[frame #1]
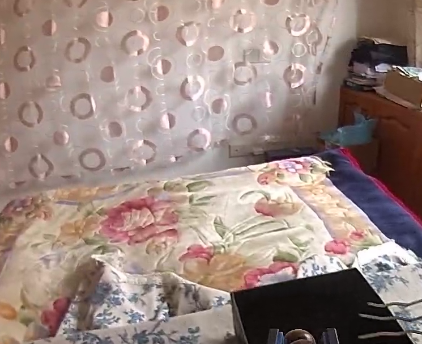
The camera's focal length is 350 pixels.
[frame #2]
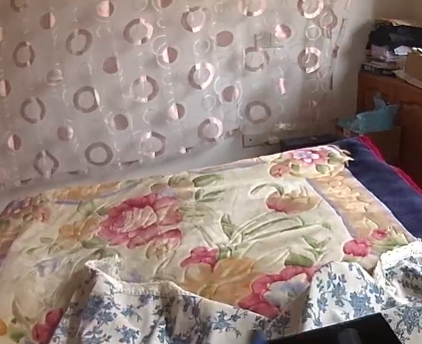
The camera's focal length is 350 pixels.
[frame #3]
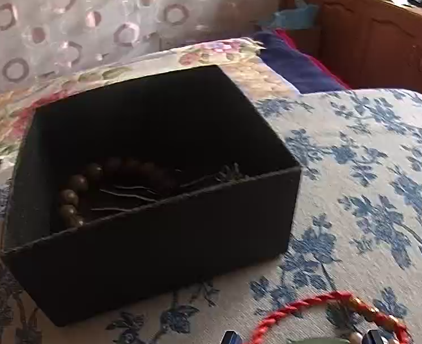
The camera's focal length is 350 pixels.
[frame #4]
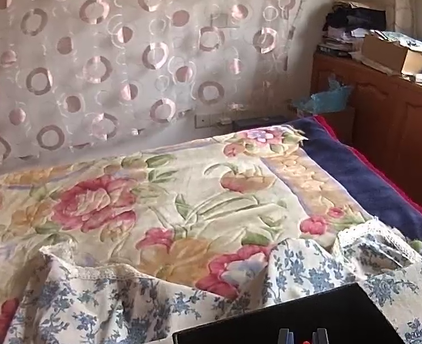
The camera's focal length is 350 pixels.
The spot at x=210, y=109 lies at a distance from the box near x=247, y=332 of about 1.93 metres.
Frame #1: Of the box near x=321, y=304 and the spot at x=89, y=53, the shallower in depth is the box near x=321, y=304.
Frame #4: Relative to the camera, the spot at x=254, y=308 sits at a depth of 0.55 metres.
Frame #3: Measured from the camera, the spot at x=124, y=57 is 1.95 metres away.
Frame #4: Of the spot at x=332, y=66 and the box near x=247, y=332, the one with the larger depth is the spot at x=332, y=66.
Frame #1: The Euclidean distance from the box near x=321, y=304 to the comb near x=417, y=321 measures 0.12 metres.
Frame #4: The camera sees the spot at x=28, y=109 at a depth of 1.72 metres.
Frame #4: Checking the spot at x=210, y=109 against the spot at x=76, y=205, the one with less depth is the spot at x=76, y=205.
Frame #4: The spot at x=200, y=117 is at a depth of 2.08 metres.
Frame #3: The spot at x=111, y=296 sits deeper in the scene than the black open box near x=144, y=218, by 0.02 metres.
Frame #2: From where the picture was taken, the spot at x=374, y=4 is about 1.86 metres away.
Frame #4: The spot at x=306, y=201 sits 0.93 metres from the camera.
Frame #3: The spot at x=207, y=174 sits 0.21 metres from the camera.
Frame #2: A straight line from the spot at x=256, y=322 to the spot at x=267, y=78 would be 1.62 metres long.
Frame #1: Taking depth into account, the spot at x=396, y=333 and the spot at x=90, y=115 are 1.98 metres apart.
